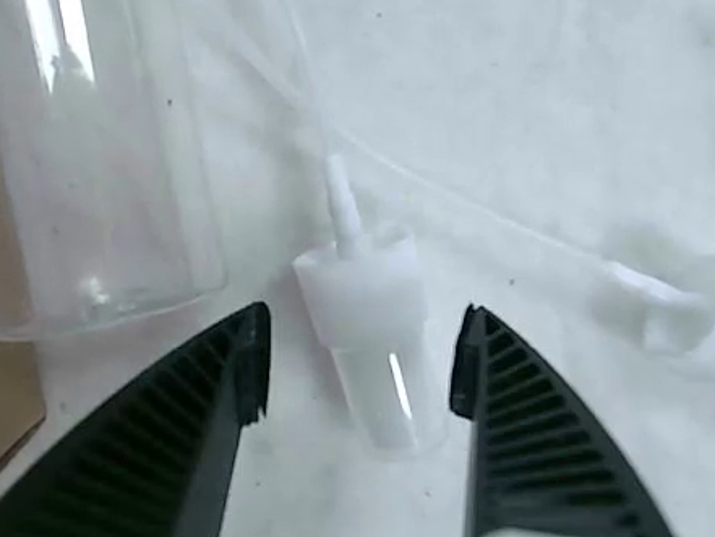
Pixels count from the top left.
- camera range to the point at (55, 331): 6.0 in
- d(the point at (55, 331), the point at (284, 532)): 2.6 in
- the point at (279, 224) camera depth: 6.1 in
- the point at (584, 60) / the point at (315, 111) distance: 2.2 in
